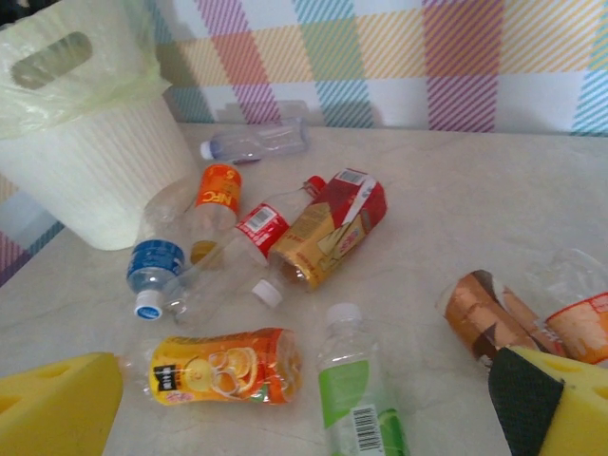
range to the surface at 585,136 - 45.9 cm
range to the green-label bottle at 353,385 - 27.5 cm
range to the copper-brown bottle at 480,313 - 28.0 cm
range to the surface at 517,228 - 39.1 cm
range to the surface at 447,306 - 29.7 cm
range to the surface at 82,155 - 44.3 cm
